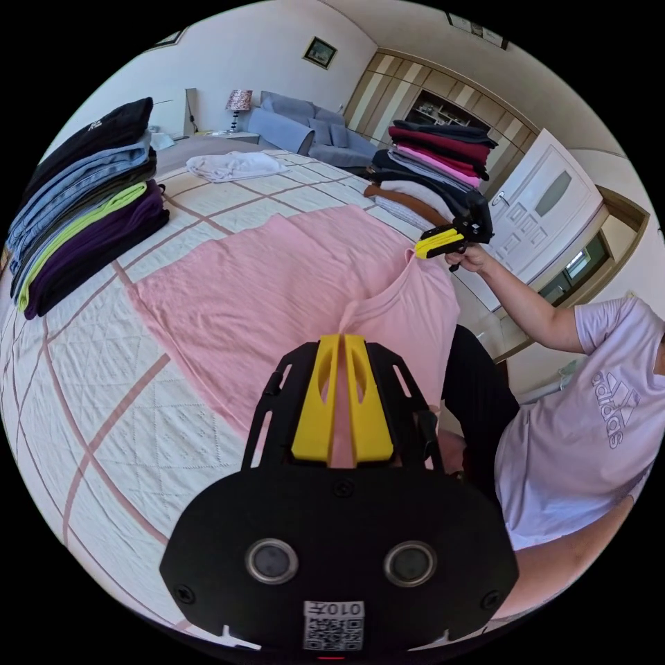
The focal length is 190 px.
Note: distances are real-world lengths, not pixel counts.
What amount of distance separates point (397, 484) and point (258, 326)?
0.21 meters

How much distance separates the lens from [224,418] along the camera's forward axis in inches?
6.22

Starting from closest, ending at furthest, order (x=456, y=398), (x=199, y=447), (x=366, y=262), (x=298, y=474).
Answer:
(x=298, y=474) < (x=199, y=447) < (x=366, y=262) < (x=456, y=398)

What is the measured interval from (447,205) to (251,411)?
2.445 ft

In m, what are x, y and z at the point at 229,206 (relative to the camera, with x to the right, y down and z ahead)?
(-0.226, -0.288, 0.328)

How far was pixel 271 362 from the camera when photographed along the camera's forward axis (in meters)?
0.20

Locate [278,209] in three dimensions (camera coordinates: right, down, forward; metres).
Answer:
(-0.124, -0.289, 0.369)

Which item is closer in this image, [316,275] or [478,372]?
[316,275]

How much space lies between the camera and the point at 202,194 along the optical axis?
32.8 cm

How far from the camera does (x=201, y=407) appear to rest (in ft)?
0.51

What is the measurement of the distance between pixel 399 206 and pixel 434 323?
1.595ft

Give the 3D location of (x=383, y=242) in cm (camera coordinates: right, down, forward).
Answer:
(11.8, -22.8, 42.1)

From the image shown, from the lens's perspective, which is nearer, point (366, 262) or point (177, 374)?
point (177, 374)

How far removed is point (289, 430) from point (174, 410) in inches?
6.25

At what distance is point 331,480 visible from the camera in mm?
48

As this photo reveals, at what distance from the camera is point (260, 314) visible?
0.23m

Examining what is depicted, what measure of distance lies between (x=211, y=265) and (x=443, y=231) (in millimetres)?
418

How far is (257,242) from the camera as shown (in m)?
0.29

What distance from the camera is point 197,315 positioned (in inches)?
7.78

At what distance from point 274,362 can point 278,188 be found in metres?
0.51

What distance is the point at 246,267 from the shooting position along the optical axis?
0.844 ft

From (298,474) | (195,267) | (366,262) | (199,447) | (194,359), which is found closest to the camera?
(298,474)

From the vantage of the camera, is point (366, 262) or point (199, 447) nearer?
point (199, 447)
